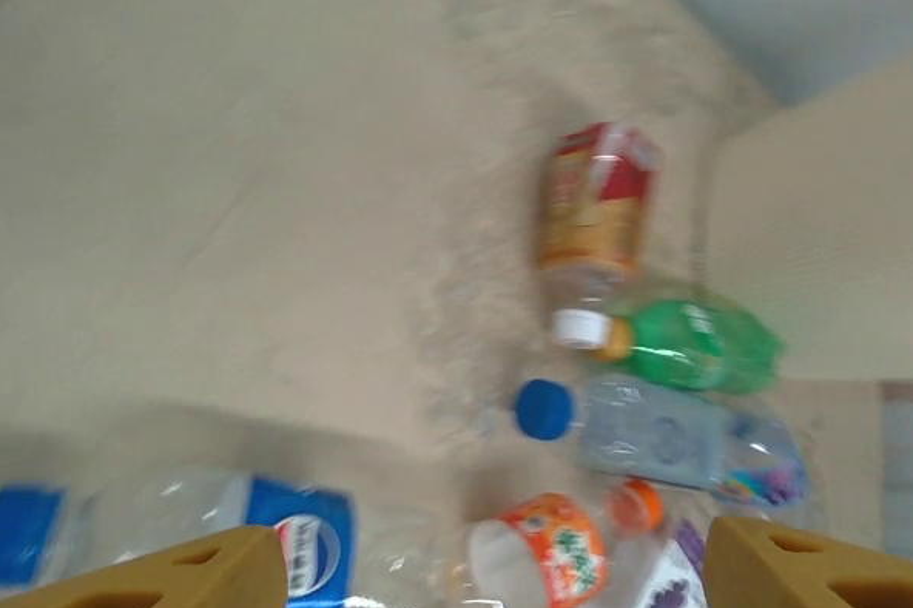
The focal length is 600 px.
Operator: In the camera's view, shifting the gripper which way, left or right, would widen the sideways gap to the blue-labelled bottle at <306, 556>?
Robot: right
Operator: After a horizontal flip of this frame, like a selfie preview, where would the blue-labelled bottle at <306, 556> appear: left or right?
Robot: right
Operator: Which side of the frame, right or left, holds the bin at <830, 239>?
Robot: right
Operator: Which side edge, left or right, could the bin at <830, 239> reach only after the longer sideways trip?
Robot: left
